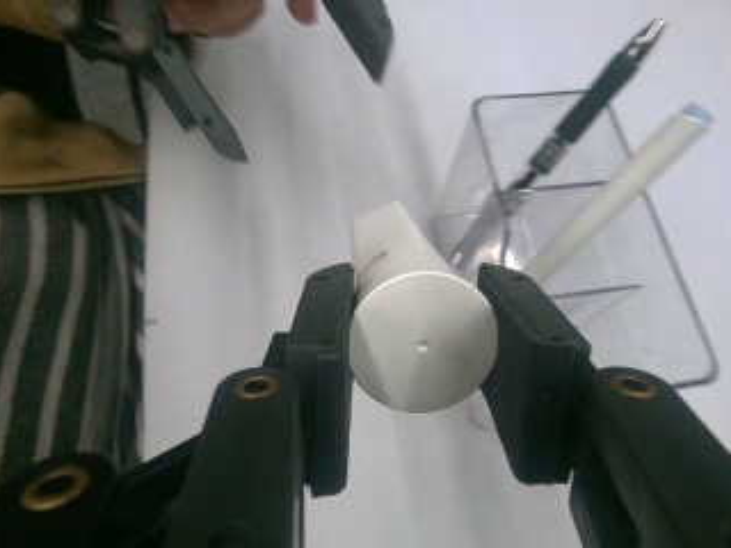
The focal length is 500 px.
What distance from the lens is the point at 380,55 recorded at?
0.599 ft

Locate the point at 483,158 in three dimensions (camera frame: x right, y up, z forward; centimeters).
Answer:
(4.8, 4.7, 20.2)

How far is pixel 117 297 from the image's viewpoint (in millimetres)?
300

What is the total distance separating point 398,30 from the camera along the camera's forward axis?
360mm

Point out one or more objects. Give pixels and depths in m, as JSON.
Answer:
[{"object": "tube", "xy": [416, 332], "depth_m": 0.080}, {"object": "shirt", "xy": [5, 366], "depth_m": 0.240}]

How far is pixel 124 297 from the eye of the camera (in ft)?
0.995

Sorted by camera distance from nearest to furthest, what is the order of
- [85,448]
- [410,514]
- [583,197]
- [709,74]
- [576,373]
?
1. [576,373]
2. [583,197]
3. [410,514]
4. [85,448]
5. [709,74]

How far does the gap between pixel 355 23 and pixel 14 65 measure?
0.317m

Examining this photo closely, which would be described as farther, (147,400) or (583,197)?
(147,400)

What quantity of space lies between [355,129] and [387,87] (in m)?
0.042

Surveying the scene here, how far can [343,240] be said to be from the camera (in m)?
0.291

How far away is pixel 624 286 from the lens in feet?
0.668

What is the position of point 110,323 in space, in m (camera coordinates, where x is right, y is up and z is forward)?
(-0.150, -0.029, 0.290)

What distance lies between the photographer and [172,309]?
26.8cm

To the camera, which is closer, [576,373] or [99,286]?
[576,373]

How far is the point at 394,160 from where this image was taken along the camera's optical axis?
12.42 inches

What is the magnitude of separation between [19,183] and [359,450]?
9.20 inches

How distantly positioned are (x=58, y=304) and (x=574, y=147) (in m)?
0.277
